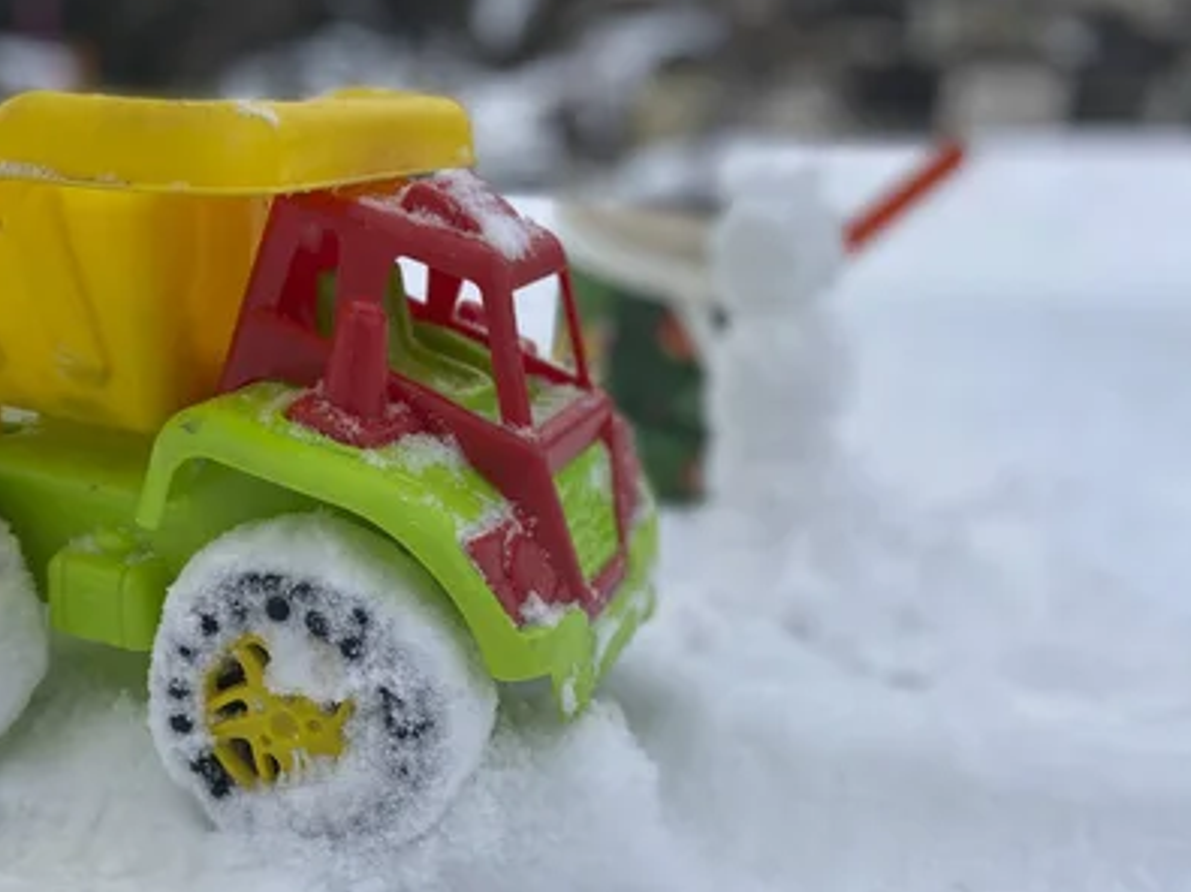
Question: How far back from the lens is the yellow dump bed @ (x=79, y=242)?
(1) 42.4 centimetres
(2) 61.8 centimetres
Answer: (2)

Question: Check whether the distance from the camera to the toy dump truck @ (x=200, y=453) is below 91 centimetres.
(1) Yes
(2) No
Answer: (1)

Question: So how far away from us is the green fender @ (x=396, y=504) in this picture?
(1) 108.3 centimetres
(2) 32.9 centimetres
(3) 59.7 centimetres
(4) 196.5 centimetres
Answer: (3)

Question: The spot at (x=146, y=797) vs the spot at (x=806, y=574), which is nearer the lens?
(1) the spot at (x=806, y=574)
(2) the spot at (x=146, y=797)
Answer: (2)

